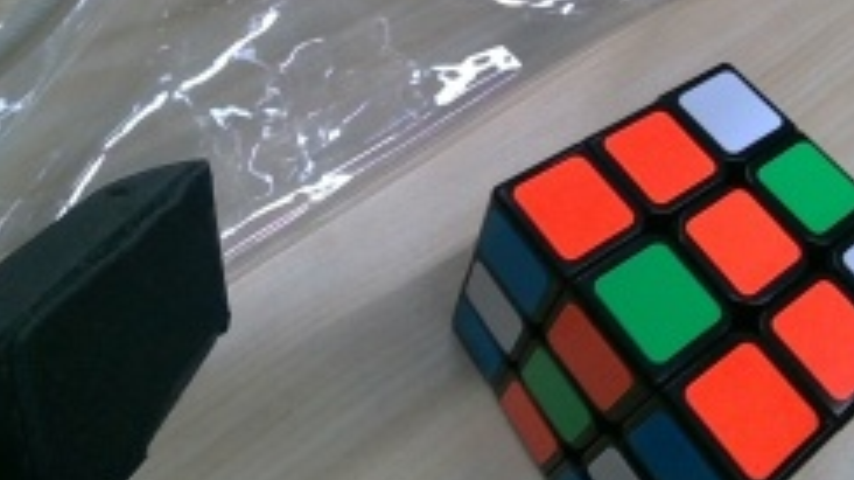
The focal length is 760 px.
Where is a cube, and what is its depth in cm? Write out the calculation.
Pixel: (694, 303)
Edges: (595, 135), (796, 463)
Apparent size = sqrt((796 - 595)**2 + (463 - 135)**2) = 385 px
Actual size ~ 5.7 cm
Depth = focal length * actual size / apparent size = 760 * 5.7 / 385 = 11.3 cm
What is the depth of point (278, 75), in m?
0.191
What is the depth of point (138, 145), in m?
0.172
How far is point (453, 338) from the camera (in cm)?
16.1
